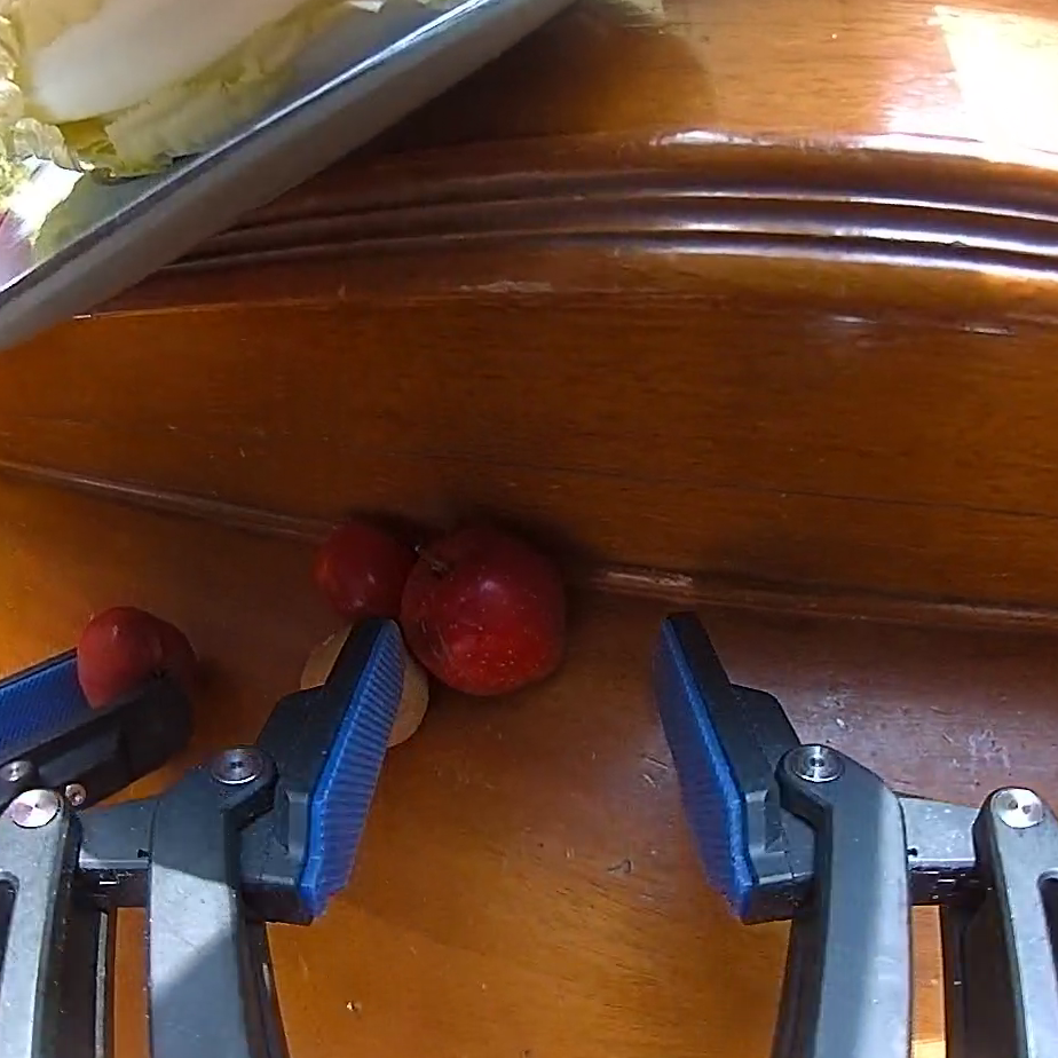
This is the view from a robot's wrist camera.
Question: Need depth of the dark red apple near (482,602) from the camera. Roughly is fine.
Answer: Looks like 12 cm.

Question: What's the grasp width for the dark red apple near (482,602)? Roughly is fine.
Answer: Maybe 3 cm.

